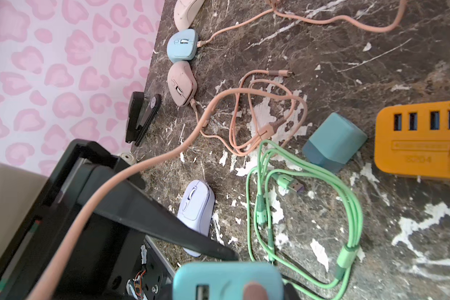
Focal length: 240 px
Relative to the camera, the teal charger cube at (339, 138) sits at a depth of 8.2 in.
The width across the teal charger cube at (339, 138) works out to 1.8 in.
